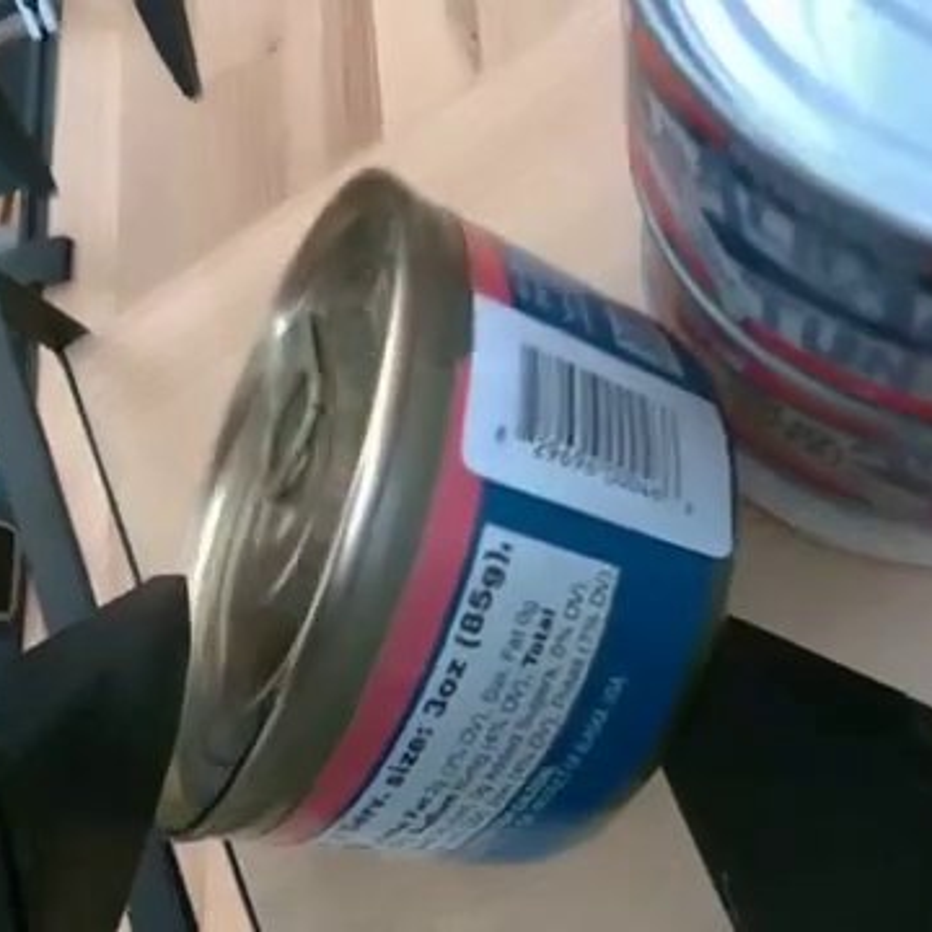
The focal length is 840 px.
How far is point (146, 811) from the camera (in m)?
0.087
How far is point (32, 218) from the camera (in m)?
0.444
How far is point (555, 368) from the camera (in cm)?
7.5
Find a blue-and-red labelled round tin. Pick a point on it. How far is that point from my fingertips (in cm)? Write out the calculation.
Where the fingertips would meet: pixel (425, 613), depth ≈ 10.9 cm
Blue-and-red labelled round tin: pixel (521, 516), depth ≈ 7.0 cm
Forward = object depth - fingertip depth = 7.0 - 10.9 = -3.9 cm
Right of the fingertips ≈ 0.4 cm
Down from the fingertips ≈ -1.5 cm
Total distance = √(forward² + right² + down²) = √((-3.9)² + 0.4² + (-1.5)²) = 4.2 cm
